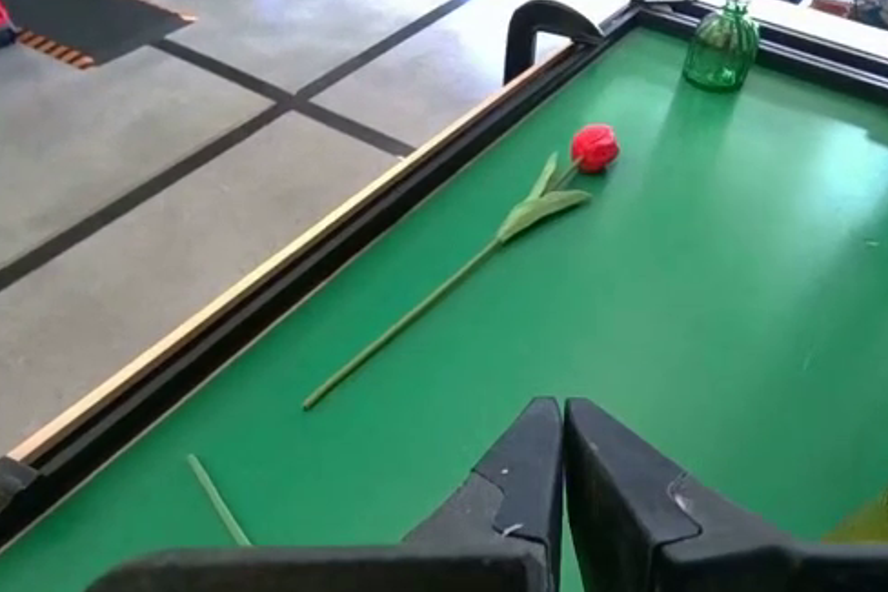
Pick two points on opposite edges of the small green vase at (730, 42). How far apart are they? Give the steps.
Real size ≈ 6.5 cm
Edges: (699, 27), (756, 56)
Size in the image = √((756 - 699)² + (56 - 27)²) = 64 px
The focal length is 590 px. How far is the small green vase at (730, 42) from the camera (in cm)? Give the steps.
Depth = focal length · real size / size in the image = 590 · 6.5 / 64 = 59.9 cm
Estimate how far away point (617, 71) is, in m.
0.607
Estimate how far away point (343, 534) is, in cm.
29.9
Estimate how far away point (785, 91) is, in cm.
60.1
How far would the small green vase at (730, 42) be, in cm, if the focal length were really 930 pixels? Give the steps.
Depth = focal length · real size / size in the image = 930 · 6.5 / 64 = 94.5 cm
